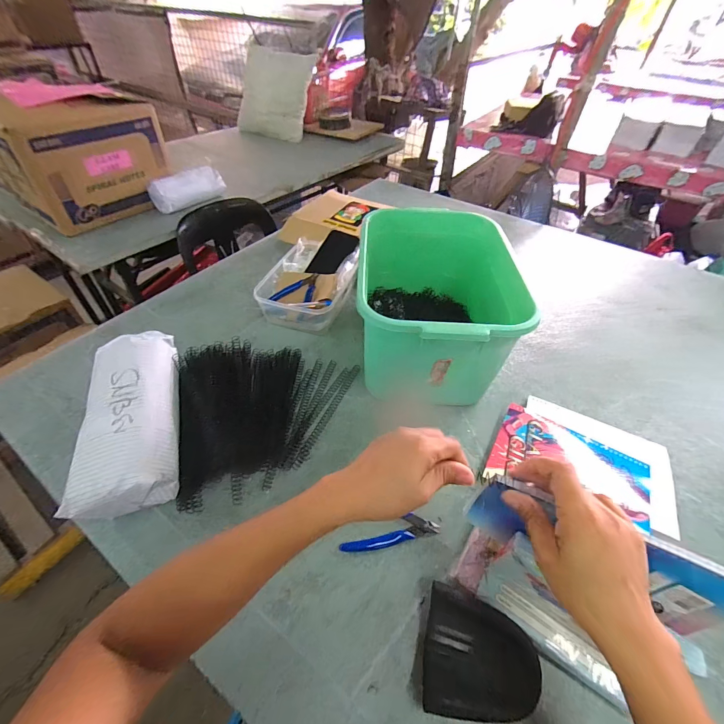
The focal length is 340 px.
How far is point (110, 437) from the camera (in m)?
0.436
